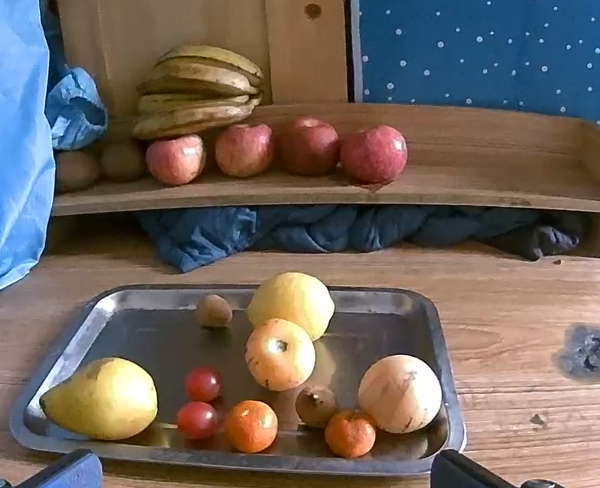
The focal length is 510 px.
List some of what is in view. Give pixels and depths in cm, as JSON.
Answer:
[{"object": "dark blue cloth", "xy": [329, 234], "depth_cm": 52.9}, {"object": "yellow pear", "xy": [104, 399], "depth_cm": 27.6}, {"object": "steel tray", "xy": [138, 326], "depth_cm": 41.6}, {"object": "lemon", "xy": [291, 305], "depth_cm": 36.2}, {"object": "shelf", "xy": [499, 183], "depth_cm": 52.2}]

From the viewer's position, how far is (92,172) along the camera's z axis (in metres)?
0.56

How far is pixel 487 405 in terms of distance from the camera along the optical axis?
0.32m

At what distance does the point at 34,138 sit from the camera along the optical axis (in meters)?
0.50

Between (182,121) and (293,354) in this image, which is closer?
(293,354)

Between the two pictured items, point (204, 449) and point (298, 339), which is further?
point (298, 339)

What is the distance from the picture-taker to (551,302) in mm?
429

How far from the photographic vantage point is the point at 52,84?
55.6cm

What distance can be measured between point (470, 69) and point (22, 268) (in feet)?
1.83

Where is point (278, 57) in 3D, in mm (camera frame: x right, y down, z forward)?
(-22, -217, 565)

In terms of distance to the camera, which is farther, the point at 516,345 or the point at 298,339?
the point at 516,345

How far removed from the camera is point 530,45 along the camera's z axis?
52.4 cm

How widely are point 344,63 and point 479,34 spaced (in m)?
0.16

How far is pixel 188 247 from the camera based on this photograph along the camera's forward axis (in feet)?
1.70

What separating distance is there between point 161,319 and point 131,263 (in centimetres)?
13.3

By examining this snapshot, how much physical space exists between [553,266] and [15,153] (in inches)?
22.86

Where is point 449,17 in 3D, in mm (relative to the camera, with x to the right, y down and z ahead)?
(168, -259, 518)

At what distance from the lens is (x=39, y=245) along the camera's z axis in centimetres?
52.6
